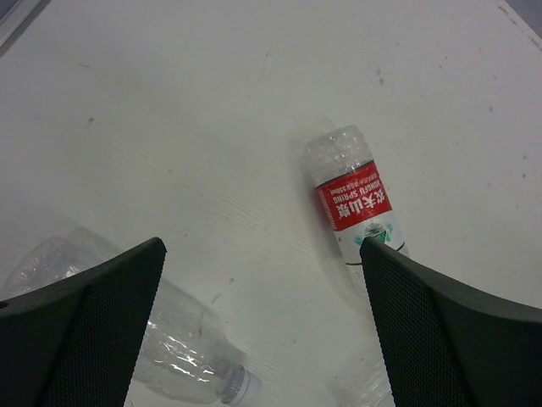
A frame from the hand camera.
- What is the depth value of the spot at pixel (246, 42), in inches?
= 13.3
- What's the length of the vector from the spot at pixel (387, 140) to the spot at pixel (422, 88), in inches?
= 3.5
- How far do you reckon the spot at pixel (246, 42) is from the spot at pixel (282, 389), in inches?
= 13.9
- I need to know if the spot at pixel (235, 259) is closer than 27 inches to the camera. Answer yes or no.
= Yes.
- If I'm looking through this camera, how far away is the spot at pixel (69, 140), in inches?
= 11.0
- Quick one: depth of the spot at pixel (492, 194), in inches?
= 17.3
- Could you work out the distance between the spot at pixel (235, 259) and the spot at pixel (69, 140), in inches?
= 7.0
